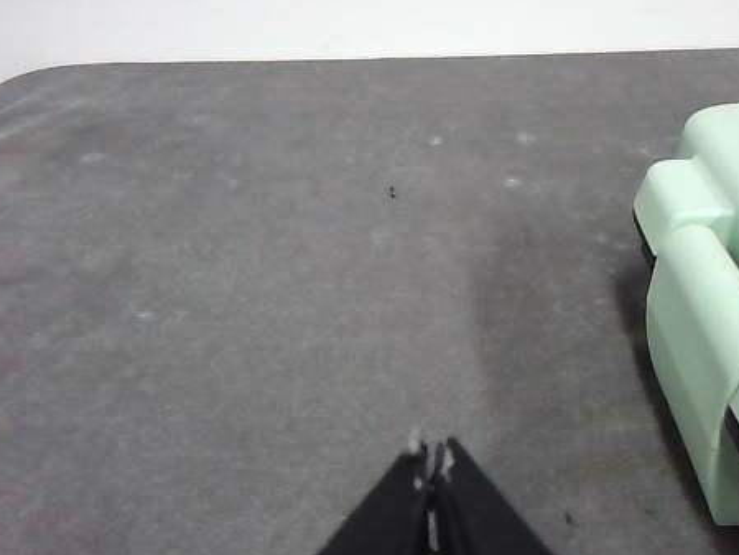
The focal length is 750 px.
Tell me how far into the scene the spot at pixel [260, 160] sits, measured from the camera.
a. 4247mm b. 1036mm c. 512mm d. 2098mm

c. 512mm

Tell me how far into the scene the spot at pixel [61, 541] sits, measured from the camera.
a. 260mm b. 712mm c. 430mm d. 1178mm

a. 260mm

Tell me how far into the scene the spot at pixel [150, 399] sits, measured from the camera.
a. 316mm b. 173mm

a. 316mm

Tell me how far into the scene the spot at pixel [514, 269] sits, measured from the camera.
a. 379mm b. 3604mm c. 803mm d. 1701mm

a. 379mm

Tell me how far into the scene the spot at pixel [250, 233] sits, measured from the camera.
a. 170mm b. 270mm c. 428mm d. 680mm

c. 428mm

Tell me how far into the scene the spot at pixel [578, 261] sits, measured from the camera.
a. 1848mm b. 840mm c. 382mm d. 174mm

c. 382mm

